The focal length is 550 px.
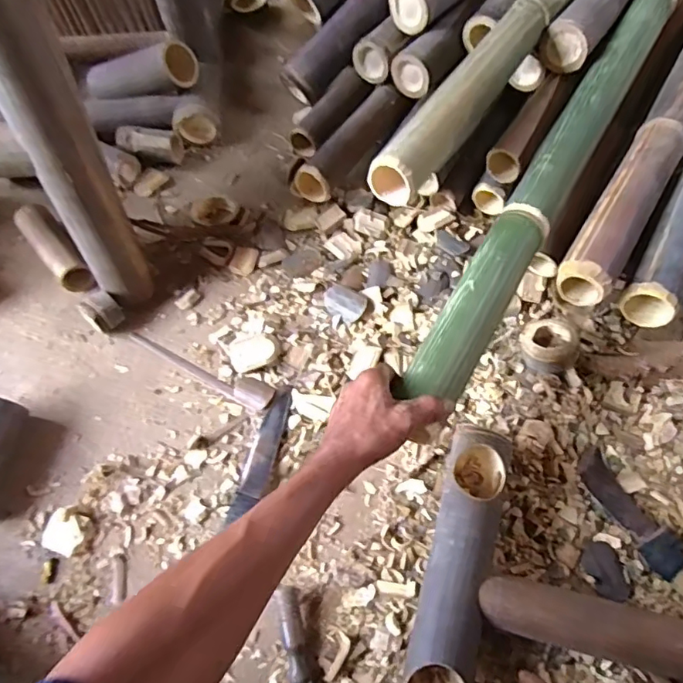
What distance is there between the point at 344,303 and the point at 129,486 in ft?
1.223

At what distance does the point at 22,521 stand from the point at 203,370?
0.279 metres

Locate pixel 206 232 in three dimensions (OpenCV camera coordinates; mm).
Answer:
(-207, -168, 890)

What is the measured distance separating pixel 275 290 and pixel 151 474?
0.310 metres

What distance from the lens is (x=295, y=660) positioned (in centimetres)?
57.8

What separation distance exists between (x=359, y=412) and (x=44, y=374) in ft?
1.685

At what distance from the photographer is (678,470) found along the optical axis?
660 mm

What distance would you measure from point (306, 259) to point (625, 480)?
1.811 ft

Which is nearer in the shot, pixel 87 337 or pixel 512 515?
pixel 512 515

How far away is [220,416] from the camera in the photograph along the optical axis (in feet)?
2.446

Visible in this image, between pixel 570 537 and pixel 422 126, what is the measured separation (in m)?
0.526

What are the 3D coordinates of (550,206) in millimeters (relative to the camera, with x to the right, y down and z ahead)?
(266, -169, 678)

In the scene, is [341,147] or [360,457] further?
[341,147]

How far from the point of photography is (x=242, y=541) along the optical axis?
0.404m

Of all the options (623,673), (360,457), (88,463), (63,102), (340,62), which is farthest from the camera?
(340,62)

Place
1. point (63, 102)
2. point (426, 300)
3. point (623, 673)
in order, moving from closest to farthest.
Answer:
point (623, 673) → point (63, 102) → point (426, 300)

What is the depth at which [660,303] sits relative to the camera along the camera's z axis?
0.633 meters

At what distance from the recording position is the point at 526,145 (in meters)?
0.772

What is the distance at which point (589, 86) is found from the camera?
78.3 cm

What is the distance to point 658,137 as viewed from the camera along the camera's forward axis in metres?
0.710

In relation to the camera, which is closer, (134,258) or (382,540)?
(382,540)

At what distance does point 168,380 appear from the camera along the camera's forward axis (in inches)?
30.51

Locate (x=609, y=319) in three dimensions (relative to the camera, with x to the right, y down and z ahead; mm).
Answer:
(395, -32, 772)
